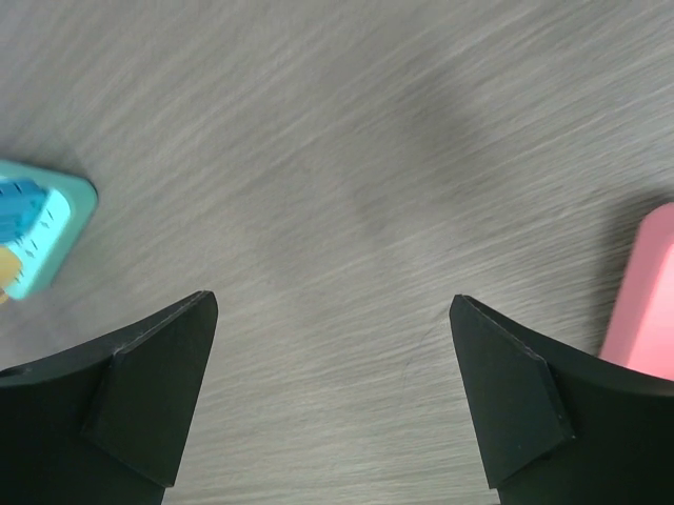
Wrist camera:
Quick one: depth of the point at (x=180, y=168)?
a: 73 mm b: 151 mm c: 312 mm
c
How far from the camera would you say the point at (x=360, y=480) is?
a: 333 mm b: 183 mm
a
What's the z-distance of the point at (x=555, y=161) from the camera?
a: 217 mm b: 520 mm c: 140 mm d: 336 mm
a
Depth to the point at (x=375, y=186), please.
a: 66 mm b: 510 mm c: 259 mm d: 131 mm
c
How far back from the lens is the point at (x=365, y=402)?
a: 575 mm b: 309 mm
b
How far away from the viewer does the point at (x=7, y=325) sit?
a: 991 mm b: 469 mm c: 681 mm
b
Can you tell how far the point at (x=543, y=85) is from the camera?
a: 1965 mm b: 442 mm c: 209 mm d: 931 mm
c
